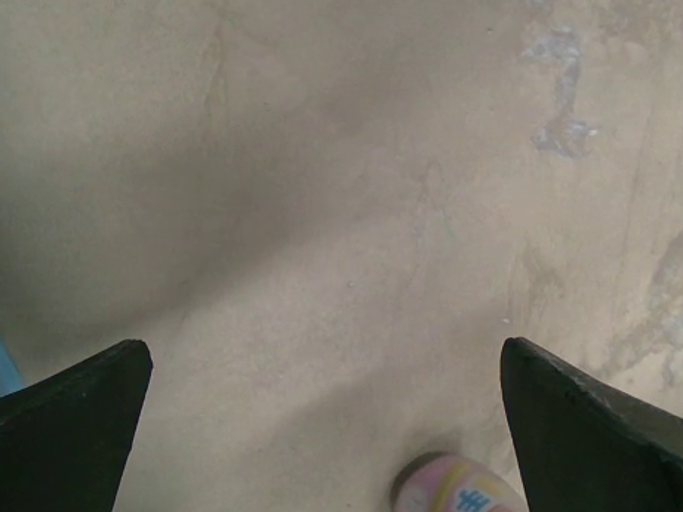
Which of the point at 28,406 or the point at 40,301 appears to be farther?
the point at 40,301

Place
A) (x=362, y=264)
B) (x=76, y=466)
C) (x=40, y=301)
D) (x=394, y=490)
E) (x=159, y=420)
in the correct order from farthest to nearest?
(x=394, y=490), (x=362, y=264), (x=159, y=420), (x=40, y=301), (x=76, y=466)

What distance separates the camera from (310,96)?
206mm

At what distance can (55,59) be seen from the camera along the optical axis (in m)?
0.173

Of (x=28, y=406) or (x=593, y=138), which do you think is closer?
(x=28, y=406)

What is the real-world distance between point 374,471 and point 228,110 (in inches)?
6.18

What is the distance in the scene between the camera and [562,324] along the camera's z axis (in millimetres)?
272

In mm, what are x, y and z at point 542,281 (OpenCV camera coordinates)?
(93, 12, 263)

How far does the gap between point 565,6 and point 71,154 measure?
20.5cm

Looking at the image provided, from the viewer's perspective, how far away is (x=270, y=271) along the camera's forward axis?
21.0 cm

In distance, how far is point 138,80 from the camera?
0.600 feet

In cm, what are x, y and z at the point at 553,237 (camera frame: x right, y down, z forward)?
(9.7, -0.8, 26.1)

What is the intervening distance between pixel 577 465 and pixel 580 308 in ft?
0.633

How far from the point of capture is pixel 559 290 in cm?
26.8

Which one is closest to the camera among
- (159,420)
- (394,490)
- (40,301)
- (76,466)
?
(76,466)

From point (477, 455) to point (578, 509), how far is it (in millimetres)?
176

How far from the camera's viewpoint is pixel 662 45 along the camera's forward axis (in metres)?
0.269

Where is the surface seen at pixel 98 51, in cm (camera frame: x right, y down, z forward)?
(-7.4, -6.3, 17.7)

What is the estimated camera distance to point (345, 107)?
8.33 inches

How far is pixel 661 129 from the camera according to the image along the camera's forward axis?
0.277 meters

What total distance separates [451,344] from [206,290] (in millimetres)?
108

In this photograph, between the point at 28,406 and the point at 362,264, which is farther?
the point at 362,264

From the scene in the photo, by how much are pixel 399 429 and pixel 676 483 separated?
0.183 metres
